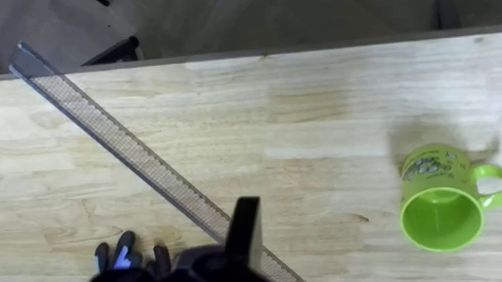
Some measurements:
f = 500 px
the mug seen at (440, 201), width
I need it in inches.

4.5 inches

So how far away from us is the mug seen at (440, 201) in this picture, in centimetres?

60.7 centimetres

